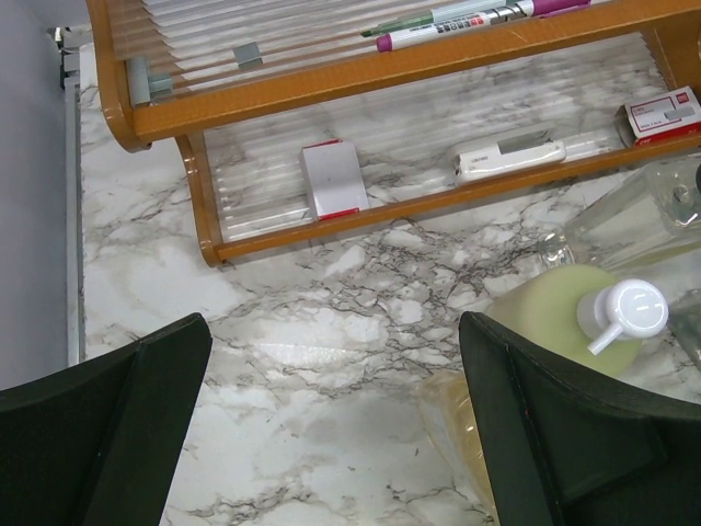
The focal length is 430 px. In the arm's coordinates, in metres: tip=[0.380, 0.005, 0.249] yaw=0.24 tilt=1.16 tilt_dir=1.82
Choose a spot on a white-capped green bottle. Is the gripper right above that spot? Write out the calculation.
White-capped green bottle: pixel (583, 315)
Where the gripper would land: (349, 366)
Error right in the image ~ 0.134 m
Error up in the image ~ 0.019 m
Image right, in the arm's axes = (cos(yaw), sin(yaw)) = (cos(0.24), sin(0.24)) = (0.971, 0.238)
Image up, in the arm's axes = (-sin(yaw), cos(yaw)) = (-0.238, 0.971)
Move = error right * image right + error up * image up = 0.134 * (0.971, 0.238) + 0.019 * (-0.238, 0.971) = (0.126, 0.050) m
Target = tip + move = (0.380, 0.005) + (0.126, 0.050) = (0.506, 0.055) m
Length of the move = sqrt(0.126**2 + 0.050**2) = 0.136 m
Lined up (within 0.02 m)? 0.136 >= 0.02, so no
